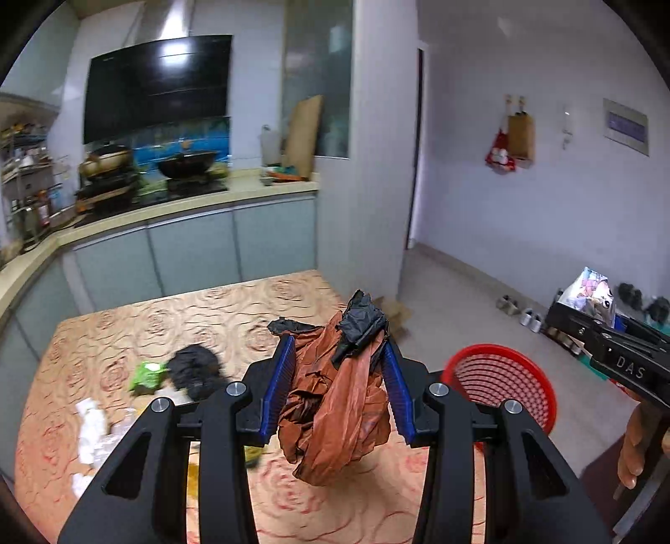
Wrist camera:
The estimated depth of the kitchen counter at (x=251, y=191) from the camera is 96.5 cm.
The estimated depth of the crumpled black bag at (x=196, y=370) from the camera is 23.6 cm.
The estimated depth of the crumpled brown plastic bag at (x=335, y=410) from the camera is 9.0 cm.
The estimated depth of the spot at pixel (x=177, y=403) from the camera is 20.0 cm.
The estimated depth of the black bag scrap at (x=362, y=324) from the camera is 10.6 cm.
